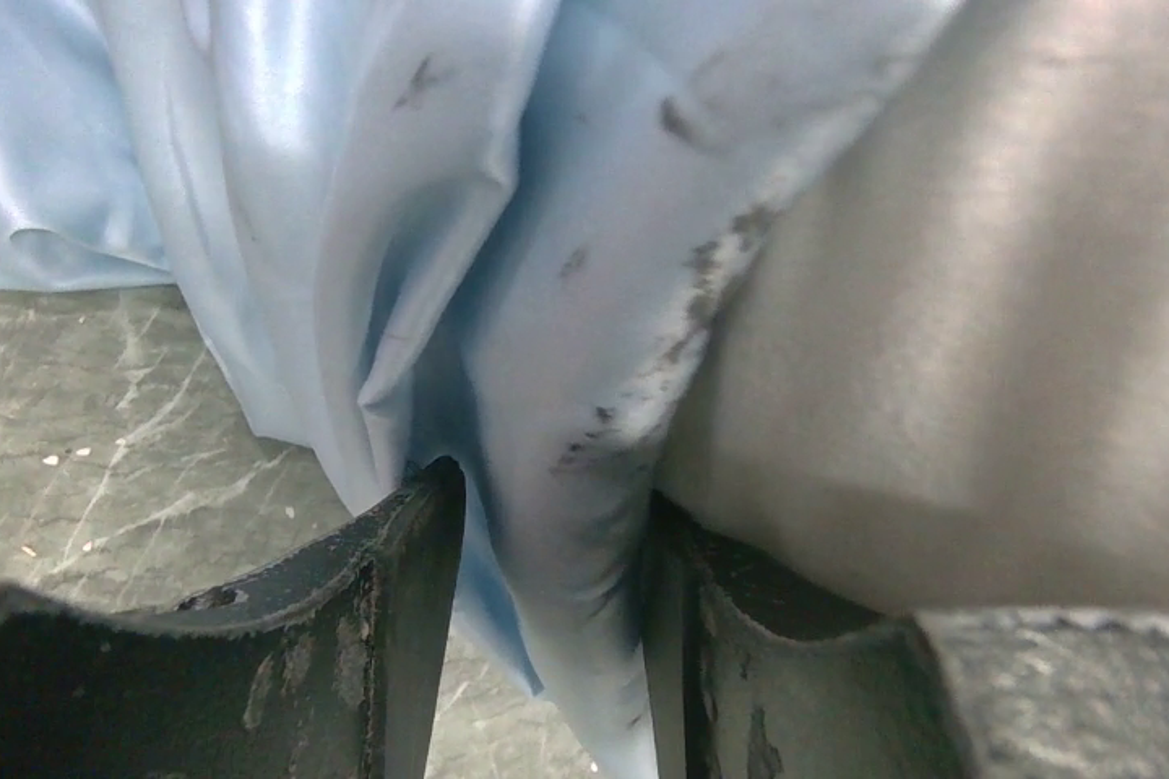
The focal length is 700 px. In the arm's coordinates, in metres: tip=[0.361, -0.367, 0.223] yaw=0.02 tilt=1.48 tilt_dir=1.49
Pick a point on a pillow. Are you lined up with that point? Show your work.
Pillow: at (1026, 325)
Where the gripper would land if lowered straight down: (180, 624)
Offset right in the picture ≈ -0.013 m, ignoring height (the point only appears right of the landing spot because of the viewpoint)
Offset up in the picture ≈ -0.016 m, ignoring height (the point only appears above the landing spot because of the viewpoint)
Picture right, in the arm's axes = (cos(yaw), sin(yaw)) = (cos(0.02), sin(0.02)) = (1.000, 0.020)
Picture up, in the arm's axes = (-sin(yaw), cos(yaw)) = (-0.020, 1.000)
Move = offset right × picture right + offset up × picture up = -0.013 × (1.000, 0.020) + (-0.016) × (-0.020, 1.000) = (-0.013, -0.016) m
Goal = tip + move = (0.361, -0.367) + (-0.013, -0.016) = (0.348, -0.383) m
Length of the move = √((-0.013)² + (-0.016)²) = 0.021 m
Lined up (within 0.02 m)? 0.021 ≥ 0.02, so no
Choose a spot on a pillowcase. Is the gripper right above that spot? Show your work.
Pillowcase: at (343, 195)
Where the gripper would land if lowered straight down: (180, 624)
Offset right in the picture ≈ -0.062 m, ignoring height (the point only appears right of the landing spot because of the viewpoint)
Offset up in the picture ≈ 0.025 m
Picture right, in the arm's axes = (cos(yaw), sin(yaw)) = (cos(0.02), sin(0.02)) = (1.000, 0.020)
Picture up, in the arm's axes = (-sin(yaw), cos(yaw)) = (-0.020, 1.000)
Move = offset right × picture right + offset up × picture up = -0.062 × (1.000, 0.020) + 0.025 × (-0.020, 1.000) = (-0.062, 0.024) m
Goal = tip + move = (0.361, -0.367) + (-0.062, 0.024) = (0.299, -0.343) m
Length of the move = √((-0.062)² + 0.024²) = 0.066 m
Lined up (within 0.02 m)? 0.066 ≥ 0.02, so no
